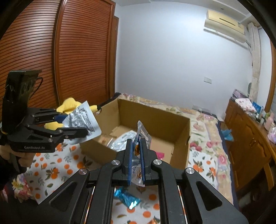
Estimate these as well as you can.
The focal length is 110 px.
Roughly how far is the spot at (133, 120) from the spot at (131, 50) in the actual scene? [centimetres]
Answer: roughly 200.3 cm
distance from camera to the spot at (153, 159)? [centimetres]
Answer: roughly 8.6 cm
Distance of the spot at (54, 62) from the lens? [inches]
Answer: roughly 23.2 in
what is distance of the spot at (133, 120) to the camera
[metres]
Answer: roughly 0.456 m
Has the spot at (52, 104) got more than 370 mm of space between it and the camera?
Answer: yes
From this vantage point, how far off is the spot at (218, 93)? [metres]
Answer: roughly 1.566 m
